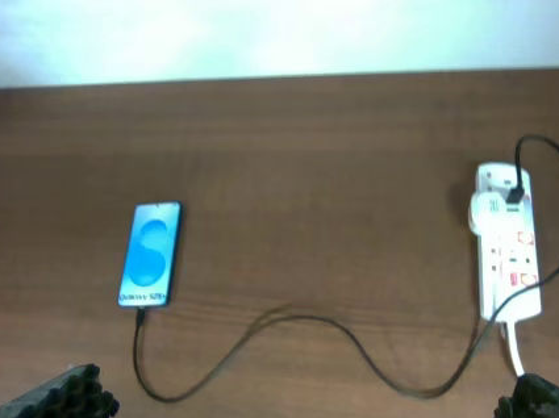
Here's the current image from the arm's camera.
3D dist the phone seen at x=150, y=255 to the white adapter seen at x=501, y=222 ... 46.8 cm
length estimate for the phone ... 15.5 cm
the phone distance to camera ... 60.7 cm
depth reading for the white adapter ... 50.6 cm
